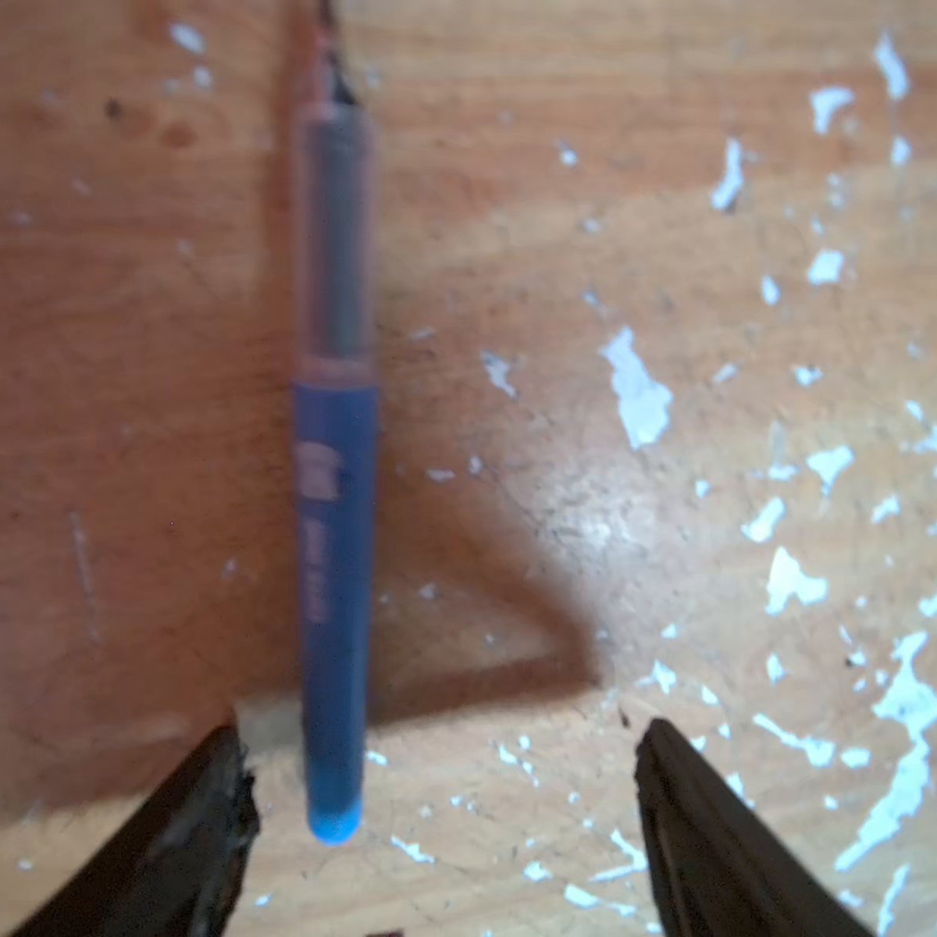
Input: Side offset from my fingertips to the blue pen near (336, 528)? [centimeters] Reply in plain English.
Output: The horizontal offset in the image from the tool tip to the blue pen near (336, 528) is 1.4 cm to the left.
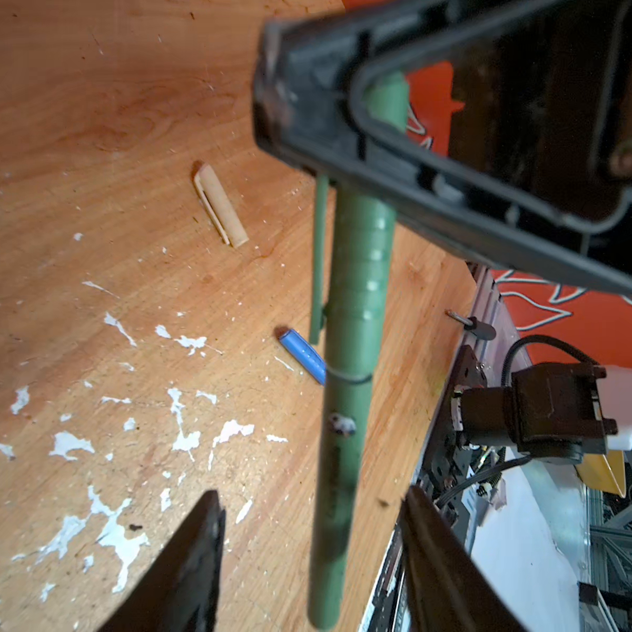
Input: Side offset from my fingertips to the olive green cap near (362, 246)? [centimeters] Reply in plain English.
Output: The horizontal offset in the image from the tool tip to the olive green cap near (362, 246) is 1.2 cm to the right.
